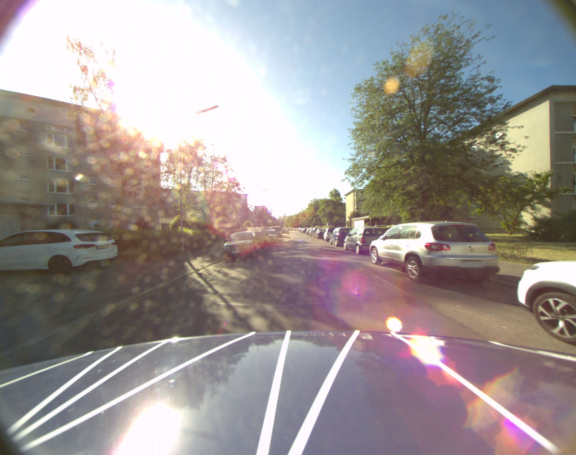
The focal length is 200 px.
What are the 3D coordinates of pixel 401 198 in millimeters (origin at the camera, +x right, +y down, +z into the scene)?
(12261, -3360, 22029)

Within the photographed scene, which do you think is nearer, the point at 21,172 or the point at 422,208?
the point at 422,208

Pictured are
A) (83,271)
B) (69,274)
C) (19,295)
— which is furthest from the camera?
(83,271)

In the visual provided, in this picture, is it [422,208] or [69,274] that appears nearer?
[69,274]

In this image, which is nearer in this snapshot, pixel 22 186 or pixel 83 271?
pixel 83 271

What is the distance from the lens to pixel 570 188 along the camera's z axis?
716 inches

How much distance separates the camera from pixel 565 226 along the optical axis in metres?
12.7

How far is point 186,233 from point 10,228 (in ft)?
22.3

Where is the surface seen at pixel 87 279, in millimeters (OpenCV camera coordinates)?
(-6758, 1657, 6795)

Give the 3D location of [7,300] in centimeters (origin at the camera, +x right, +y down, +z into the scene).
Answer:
(-686, 171, 492)

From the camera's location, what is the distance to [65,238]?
707cm

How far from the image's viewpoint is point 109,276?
718 cm

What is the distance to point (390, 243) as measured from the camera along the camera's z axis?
6.91 metres

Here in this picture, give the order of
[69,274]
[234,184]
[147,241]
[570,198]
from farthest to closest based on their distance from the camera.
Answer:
[234,184] > [570,198] > [147,241] > [69,274]

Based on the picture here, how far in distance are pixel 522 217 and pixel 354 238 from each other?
1926 cm

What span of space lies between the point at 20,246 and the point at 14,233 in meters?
2.99

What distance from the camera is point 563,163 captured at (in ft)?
59.4

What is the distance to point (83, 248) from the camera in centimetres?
712

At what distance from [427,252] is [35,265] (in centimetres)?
1213

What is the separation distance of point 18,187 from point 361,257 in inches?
1390

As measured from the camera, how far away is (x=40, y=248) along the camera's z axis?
22.6ft

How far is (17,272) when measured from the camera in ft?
22.4

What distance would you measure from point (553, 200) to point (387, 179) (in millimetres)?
13776
